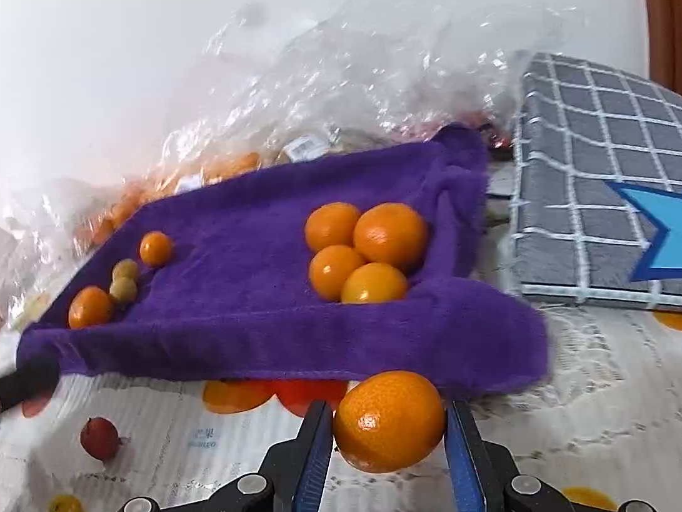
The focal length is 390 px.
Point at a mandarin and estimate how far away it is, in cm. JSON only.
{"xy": [389, 421], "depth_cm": 10.7}
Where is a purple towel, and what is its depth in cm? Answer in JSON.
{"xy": [232, 288], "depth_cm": 25.1}
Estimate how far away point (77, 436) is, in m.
0.178
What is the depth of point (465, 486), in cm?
8.6
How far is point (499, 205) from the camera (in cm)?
27.8
